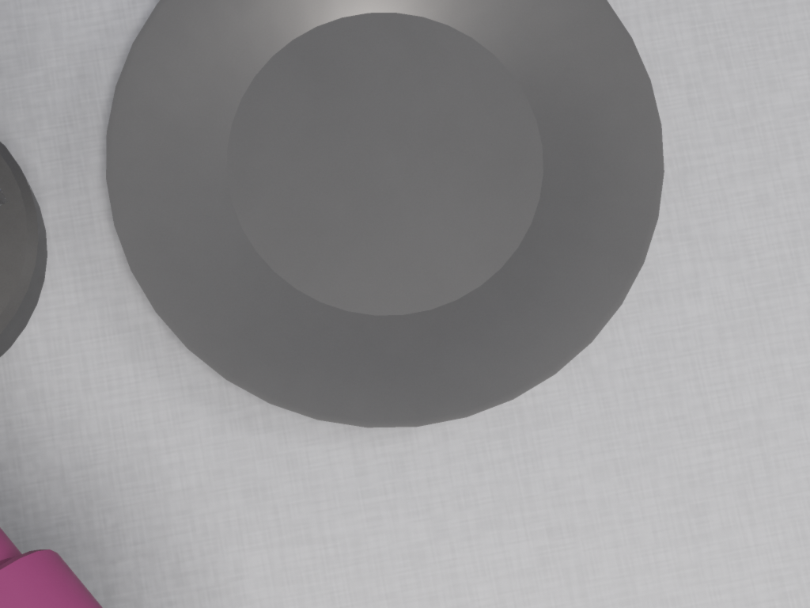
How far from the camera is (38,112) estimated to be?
2.884 ft

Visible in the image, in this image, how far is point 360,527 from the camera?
84.1 cm

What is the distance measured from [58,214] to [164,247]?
5.4cm

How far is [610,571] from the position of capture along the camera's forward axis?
0.841m

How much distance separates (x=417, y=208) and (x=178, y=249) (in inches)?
4.23

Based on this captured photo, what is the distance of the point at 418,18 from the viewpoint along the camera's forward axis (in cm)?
89.1

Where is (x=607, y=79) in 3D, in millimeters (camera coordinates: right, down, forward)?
(91, -101, 877)

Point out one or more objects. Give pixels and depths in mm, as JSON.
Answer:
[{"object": "plate", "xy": [384, 194], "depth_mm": 872}]

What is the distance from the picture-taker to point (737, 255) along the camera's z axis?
0.875 metres

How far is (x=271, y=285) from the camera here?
0.858 meters

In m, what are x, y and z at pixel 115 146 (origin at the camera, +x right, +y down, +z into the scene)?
(-0.127, -0.069, 0.859)

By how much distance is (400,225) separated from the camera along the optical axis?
869 millimetres

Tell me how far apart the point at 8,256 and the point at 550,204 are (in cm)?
23.8

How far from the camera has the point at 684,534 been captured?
2.773 ft

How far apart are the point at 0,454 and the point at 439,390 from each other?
0.191m
